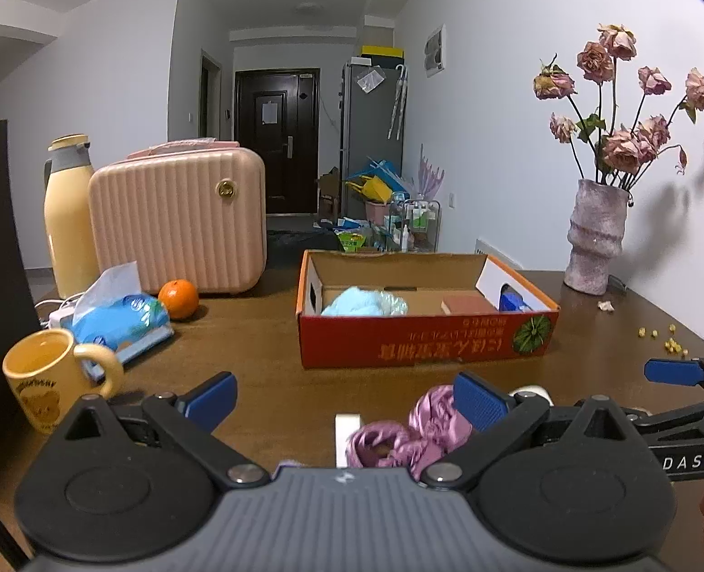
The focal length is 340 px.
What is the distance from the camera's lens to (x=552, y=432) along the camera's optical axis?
8.0 centimetres

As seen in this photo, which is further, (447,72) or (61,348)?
(447,72)

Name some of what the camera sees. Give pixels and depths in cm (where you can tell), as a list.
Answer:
- yellow mug (53, 383)
- yellow flask (69, 215): 44.0 cm
- pink case (178, 224): 47.1 cm
- blue tissue pack (117, 322): 34.1 cm
- crinkly clear bag (392, 302)
- orange cardboard box (421, 347): 37.6 cm

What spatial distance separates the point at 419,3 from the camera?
6.729 ft

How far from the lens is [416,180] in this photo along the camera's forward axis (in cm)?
257.2

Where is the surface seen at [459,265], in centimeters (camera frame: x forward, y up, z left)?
(58.6, 3.8, -19.2)

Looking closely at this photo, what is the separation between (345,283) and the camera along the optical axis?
581mm

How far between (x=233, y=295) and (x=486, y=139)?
1.457 meters

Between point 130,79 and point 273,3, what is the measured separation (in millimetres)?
1918

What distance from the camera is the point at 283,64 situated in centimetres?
389.7

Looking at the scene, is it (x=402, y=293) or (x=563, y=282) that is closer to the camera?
(x=402, y=293)

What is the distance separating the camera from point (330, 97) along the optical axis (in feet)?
13.777

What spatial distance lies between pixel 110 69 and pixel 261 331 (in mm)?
3004

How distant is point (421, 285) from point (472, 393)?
0.481 metres

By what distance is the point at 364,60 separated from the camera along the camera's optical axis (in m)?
2.573

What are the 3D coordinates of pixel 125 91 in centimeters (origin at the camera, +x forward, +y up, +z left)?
(196.6, 160.2, 183.3)

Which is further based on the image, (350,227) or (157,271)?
(350,227)

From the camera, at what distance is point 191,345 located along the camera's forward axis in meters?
0.406
